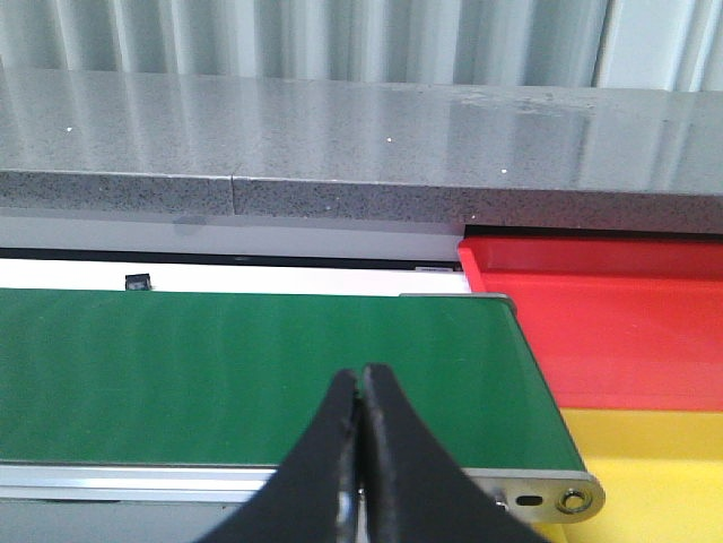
Query: how far away is the spot at pixel column 123, row 55 from the camera in this shot
Result: around 42.8 inches
Query: Where along the depth axis is the spot at pixel column 287, row 247, counting from the camera?
Result: around 22.4 inches
Query: Depth to the spot at pixel column 398, row 148, please.
Result: around 24.5 inches
Query: For this image, determine the depth of the spot at pixel column 199, row 446.
Result: around 10.1 inches
Query: Find the depth of the spot at pixel column 368, row 415.
Result: around 3.6 inches
